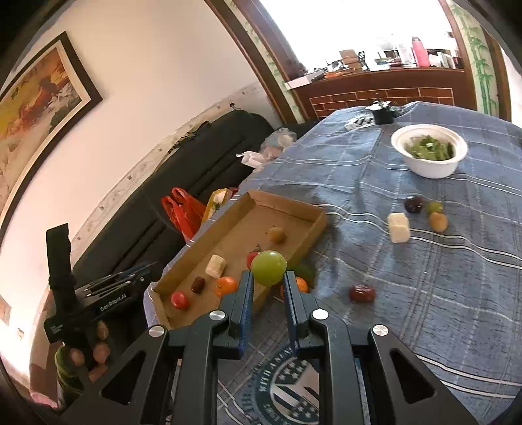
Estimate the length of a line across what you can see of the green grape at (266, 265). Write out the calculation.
Real size ≈ 2.3 cm
Edge pixels: (260, 251), (276, 284)
Apparent size = sqrt((276 - 260)^2 + (284 - 251)^2) = 37 px
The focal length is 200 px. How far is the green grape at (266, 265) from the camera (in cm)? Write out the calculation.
Depth = focal length * real size / apparent size = 200 * 2.3 / 37 = 12.4 cm
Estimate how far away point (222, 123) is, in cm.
128.3
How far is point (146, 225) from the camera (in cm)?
106.5
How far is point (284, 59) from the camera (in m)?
1.119
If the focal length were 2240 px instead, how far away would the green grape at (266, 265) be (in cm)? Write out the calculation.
Depth = focal length * real size / apparent size = 2240 * 2.3 / 37 = 139.2 cm
